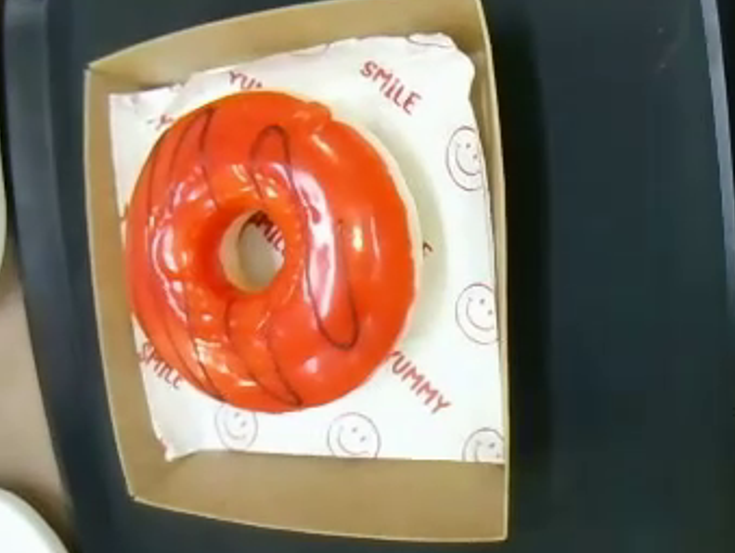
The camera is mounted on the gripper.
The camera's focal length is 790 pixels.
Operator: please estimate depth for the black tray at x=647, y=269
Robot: 0.212 m
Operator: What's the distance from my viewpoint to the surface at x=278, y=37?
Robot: 0.226 m
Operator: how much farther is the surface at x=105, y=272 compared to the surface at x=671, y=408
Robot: 0.037 m
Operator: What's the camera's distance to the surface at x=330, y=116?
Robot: 0.218 m
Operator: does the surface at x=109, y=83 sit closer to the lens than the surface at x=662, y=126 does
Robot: no
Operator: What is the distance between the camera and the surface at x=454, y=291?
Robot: 0.226 m
